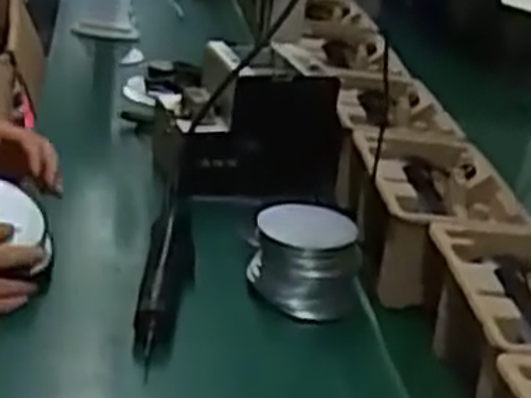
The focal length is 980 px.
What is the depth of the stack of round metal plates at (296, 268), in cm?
95.6
